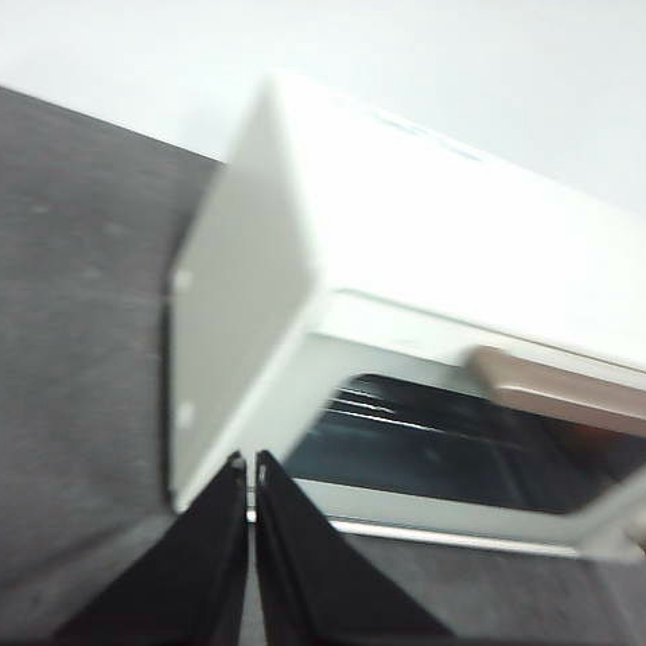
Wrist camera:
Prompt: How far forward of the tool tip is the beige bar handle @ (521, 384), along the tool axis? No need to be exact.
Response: 0.12 m

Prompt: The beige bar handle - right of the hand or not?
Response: Yes

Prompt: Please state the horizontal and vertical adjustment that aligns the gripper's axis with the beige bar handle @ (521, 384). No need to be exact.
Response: Right: 0.11 m, down: 0.04 m

